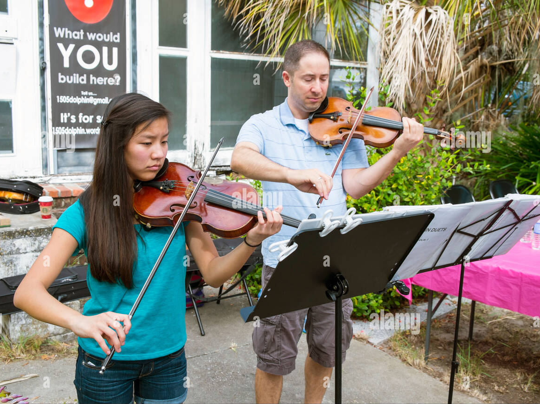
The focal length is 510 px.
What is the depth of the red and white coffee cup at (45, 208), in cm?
400.8
